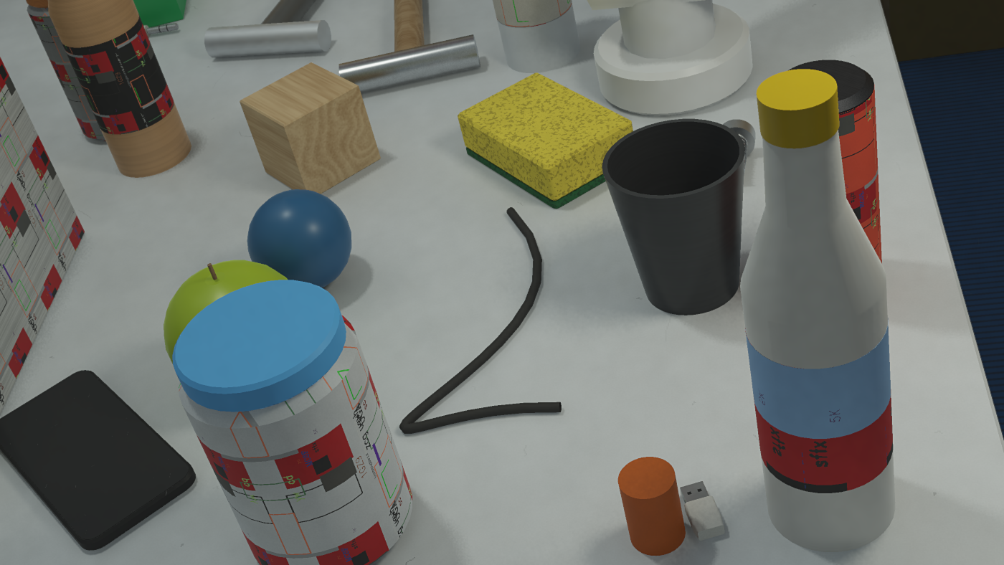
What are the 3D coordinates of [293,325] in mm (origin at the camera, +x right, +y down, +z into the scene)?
(-96, 20, 618)

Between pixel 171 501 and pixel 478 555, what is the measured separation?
0.189 metres

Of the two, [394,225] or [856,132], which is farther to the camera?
[394,225]

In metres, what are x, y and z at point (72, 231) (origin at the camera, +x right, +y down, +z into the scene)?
(-0.312, -0.037, 0.972)

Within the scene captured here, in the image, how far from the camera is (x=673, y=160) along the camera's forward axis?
0.783 metres

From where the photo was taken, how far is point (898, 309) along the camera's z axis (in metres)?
0.743

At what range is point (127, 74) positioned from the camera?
0.991 m

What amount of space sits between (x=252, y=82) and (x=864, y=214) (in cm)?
59.8

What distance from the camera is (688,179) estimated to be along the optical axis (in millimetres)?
788

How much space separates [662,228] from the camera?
730 mm

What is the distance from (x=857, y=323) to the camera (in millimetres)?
541

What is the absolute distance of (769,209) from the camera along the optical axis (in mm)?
534

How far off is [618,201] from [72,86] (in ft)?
1.755

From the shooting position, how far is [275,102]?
3.128 feet

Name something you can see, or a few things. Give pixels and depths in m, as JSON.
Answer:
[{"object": "bottle", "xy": [817, 330], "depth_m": 0.540}, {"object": "phone", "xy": [92, 459], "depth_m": 0.770}]

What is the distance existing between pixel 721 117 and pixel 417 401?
12.76 inches

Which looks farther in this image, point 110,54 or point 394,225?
point 110,54

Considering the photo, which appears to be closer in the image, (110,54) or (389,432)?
(389,432)
